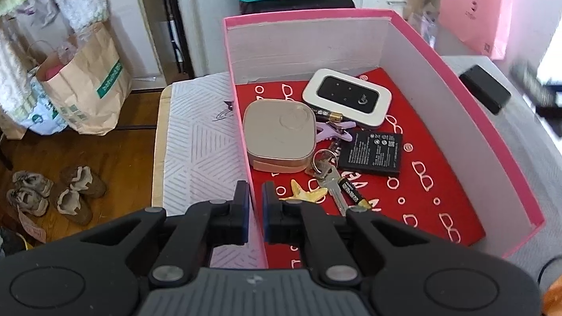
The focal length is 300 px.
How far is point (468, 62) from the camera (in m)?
0.421
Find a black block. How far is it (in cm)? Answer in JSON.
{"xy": [486, 88], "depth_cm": 35.8}
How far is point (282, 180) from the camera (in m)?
0.282
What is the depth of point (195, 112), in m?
0.356
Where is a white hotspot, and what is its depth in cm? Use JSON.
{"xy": [347, 97], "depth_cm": 33.0}
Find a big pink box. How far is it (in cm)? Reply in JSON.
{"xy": [458, 96], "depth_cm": 23.0}
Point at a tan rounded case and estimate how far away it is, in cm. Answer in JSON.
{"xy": [279, 136], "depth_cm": 28.6}
